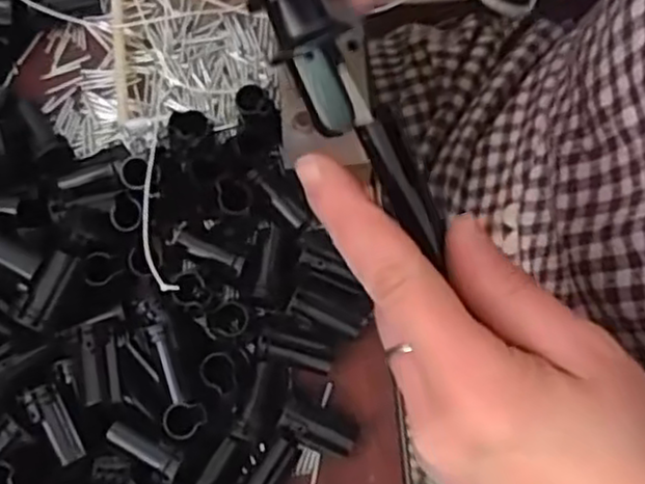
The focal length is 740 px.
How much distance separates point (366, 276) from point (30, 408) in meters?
0.17

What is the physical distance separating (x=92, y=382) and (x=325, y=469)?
0.11m

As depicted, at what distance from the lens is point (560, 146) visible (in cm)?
33.7

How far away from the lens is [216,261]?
0.34 m

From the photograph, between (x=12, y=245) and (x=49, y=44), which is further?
(x=49, y=44)

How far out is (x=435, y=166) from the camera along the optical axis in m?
0.45

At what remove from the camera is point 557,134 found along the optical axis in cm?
34.4

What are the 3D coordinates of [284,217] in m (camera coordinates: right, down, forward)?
(-0.019, -0.011, 0.343)

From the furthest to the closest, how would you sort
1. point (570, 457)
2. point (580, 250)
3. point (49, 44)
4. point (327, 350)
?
point (49, 44)
point (327, 350)
point (580, 250)
point (570, 457)

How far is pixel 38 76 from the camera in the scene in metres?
0.37

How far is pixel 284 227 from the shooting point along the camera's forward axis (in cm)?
34.3

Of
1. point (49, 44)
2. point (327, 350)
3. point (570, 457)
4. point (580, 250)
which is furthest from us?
point (49, 44)

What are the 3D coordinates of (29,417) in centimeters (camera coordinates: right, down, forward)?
(-12.3, 7.3, 29.9)

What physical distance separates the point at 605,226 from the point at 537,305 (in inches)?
3.62

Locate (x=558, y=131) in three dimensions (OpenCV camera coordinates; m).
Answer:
(0.105, -0.050, 0.344)

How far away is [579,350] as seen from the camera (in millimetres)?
213

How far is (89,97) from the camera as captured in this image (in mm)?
368

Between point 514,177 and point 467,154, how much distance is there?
0.03 metres

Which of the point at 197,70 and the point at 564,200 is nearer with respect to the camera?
the point at 564,200

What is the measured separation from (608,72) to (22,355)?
26.8 centimetres

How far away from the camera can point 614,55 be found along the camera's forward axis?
0.29 metres

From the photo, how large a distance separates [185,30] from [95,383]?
186 millimetres
